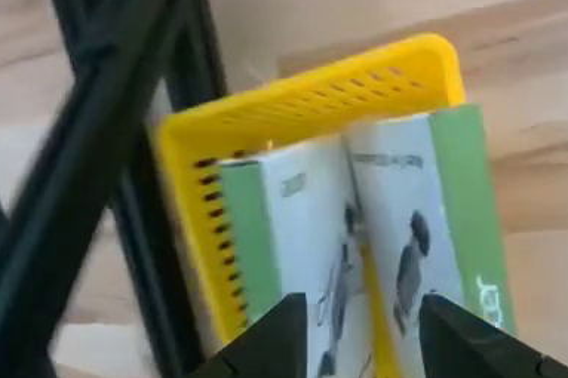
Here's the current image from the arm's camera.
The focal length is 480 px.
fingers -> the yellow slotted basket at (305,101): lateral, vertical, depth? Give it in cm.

1.7 centimeters left, 4.0 centimeters up, 8.7 centimeters forward

